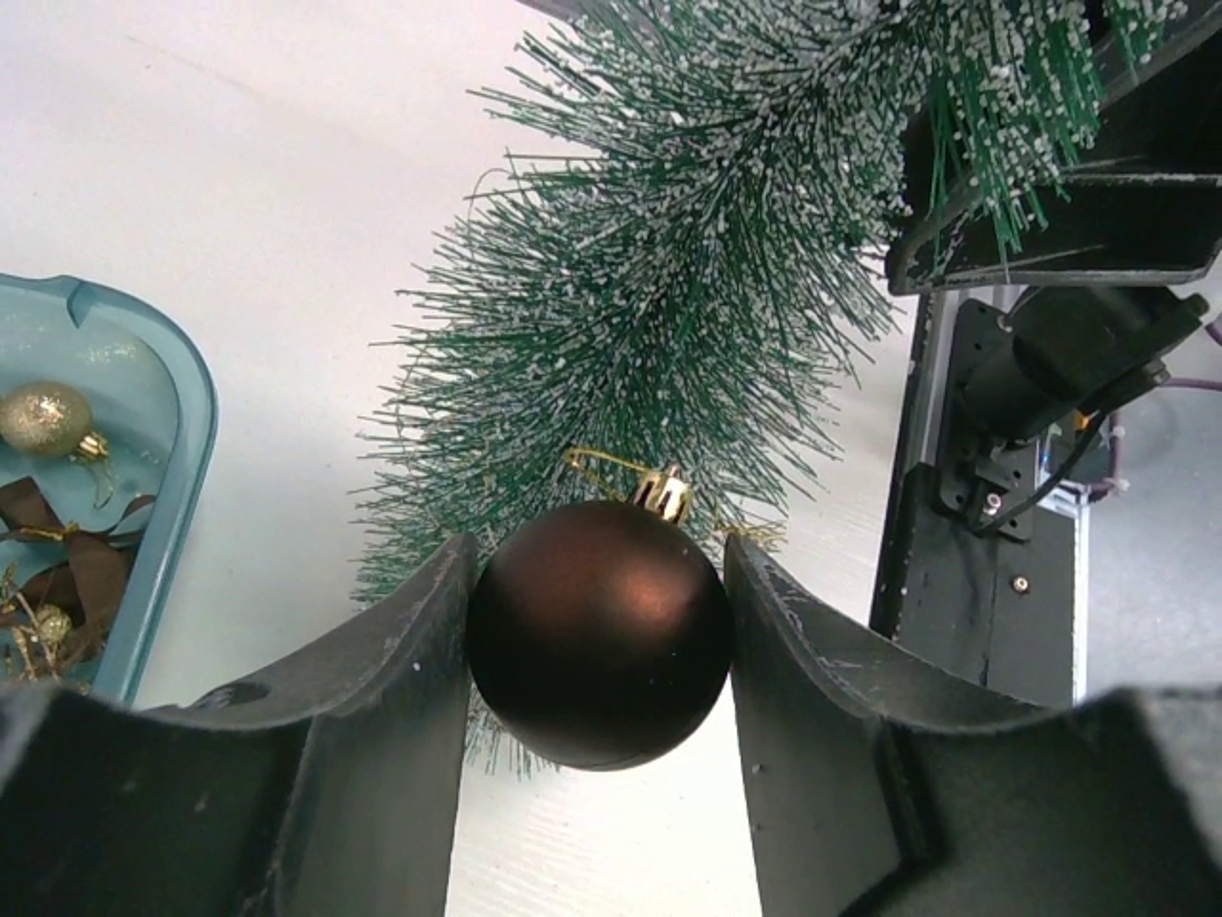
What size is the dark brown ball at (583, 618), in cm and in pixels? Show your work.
Actual size ≈ 4.6 cm
Endpoints: (506, 541), (694, 729)
Size in pixels = √((694 - 506)² + (729 - 541)²) = 266 px
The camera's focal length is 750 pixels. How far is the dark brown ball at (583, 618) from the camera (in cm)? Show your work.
Distance = focal length × actual size / size in pixels = 750 × 4.6 / 266 = 13.0 cm
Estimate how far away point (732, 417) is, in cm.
17.6
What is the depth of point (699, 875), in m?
0.362
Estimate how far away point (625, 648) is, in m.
0.120
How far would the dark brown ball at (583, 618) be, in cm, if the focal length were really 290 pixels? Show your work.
Distance = focal length × actual size / size in pixels = 290 × 4.6 / 266 = 5.0 cm
